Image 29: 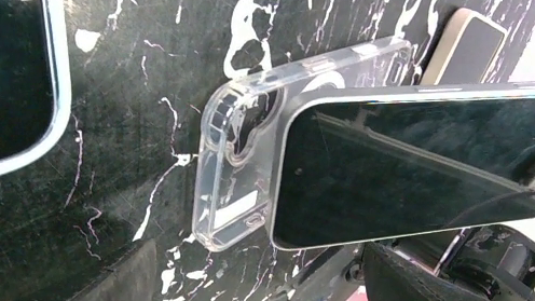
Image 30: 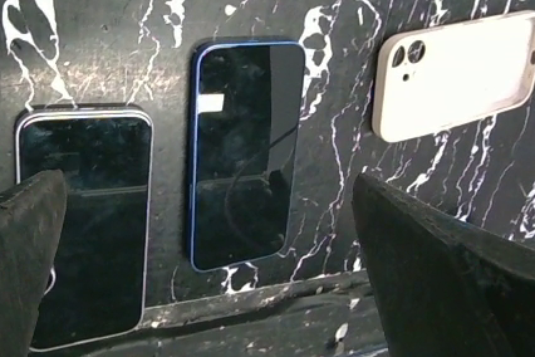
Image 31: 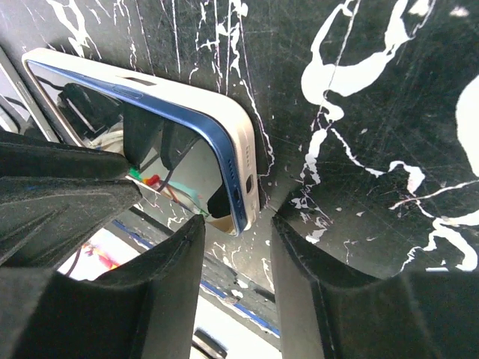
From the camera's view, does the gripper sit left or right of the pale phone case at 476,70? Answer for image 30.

left

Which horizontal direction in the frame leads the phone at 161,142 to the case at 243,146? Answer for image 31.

right

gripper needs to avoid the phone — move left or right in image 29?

left

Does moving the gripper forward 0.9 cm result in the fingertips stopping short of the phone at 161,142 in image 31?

yes

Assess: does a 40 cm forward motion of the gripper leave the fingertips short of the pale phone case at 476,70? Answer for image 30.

no

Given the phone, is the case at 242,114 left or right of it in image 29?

left

